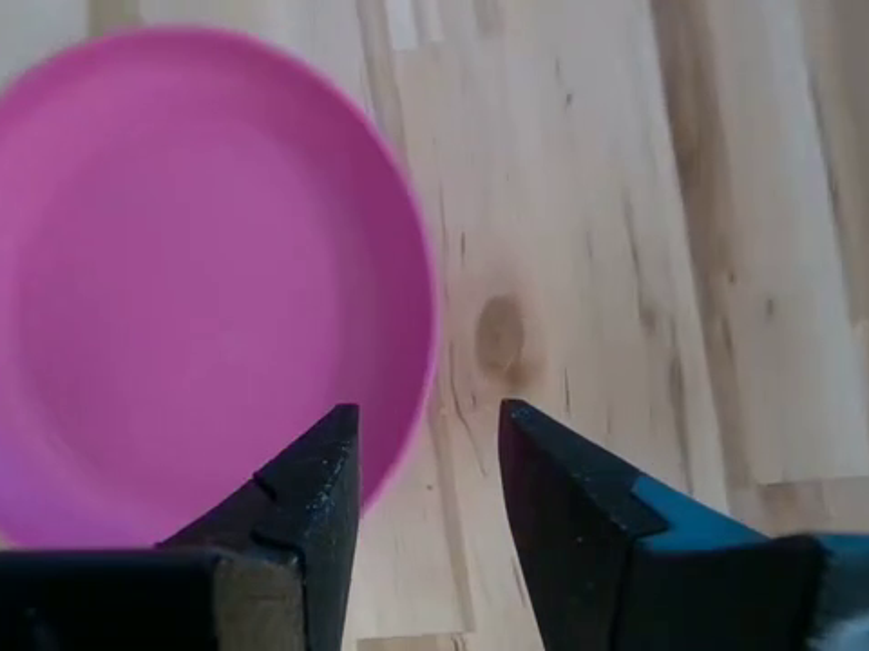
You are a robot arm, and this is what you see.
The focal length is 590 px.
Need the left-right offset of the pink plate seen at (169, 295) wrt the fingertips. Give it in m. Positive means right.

-0.090

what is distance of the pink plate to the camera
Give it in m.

0.222

